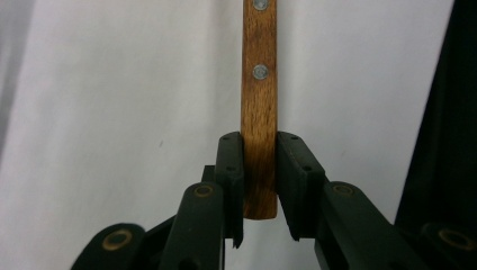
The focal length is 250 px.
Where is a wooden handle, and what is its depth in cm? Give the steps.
Position in the image: (259, 53)
Edge pixels: (241, 109), (276, 109)
Size in the image = 276 - 241 = 35 px
Real size ≈ 1.2 cm
Depth = focal length · real size / size in the image = 250 · 1.2 / 35 = 8.6 cm
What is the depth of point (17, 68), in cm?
13.4
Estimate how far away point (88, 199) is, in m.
0.133
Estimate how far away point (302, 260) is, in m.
0.129
